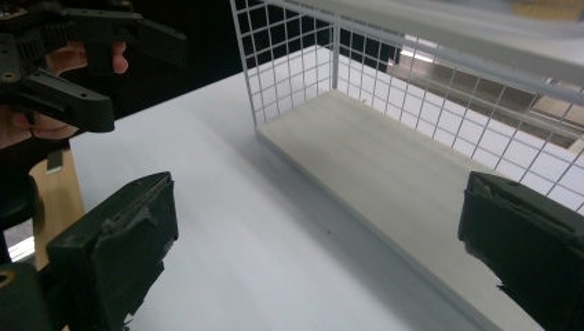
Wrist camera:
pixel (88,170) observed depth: 408 mm.
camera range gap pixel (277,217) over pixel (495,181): 246 mm.
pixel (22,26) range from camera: 182 mm.
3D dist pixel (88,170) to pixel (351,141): 358 mm.
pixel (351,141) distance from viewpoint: 382 mm.
